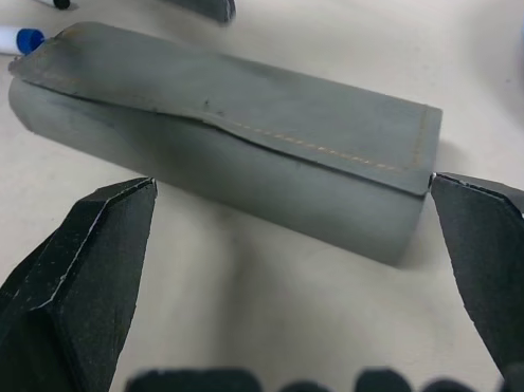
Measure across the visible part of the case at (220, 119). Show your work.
Real size ≈ 5.2 cm
Edge pixels: (198, 194), (239, 58)
Size in pixels = √((239 - 198)² + (194 - 58)²) = 142 px
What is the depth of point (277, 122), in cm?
13.1
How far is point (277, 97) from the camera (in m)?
0.139
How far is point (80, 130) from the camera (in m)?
0.150
